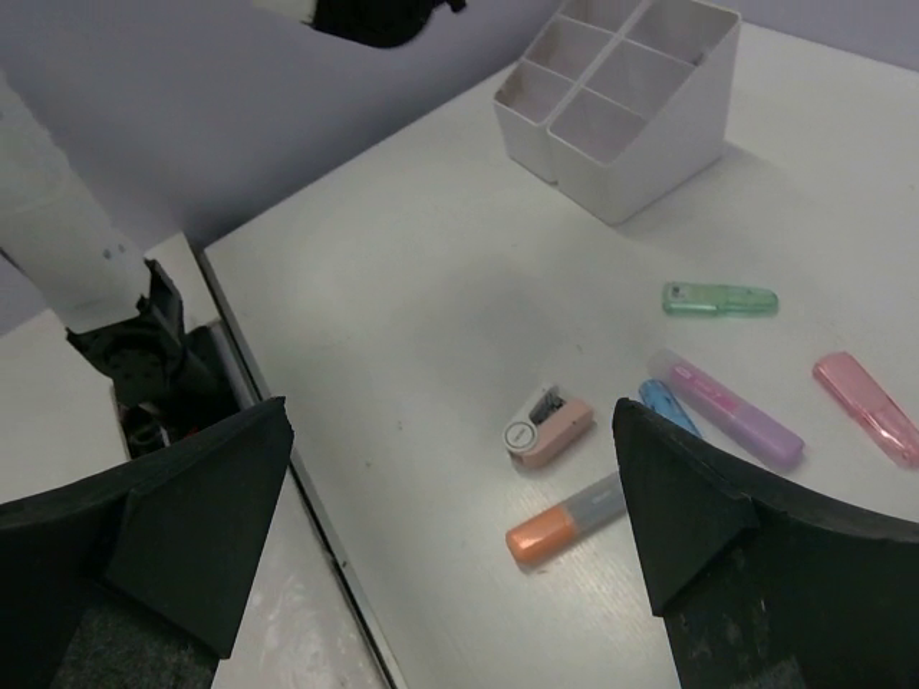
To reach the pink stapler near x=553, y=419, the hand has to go right.
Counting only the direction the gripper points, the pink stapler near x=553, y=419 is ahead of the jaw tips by 0.136 m.
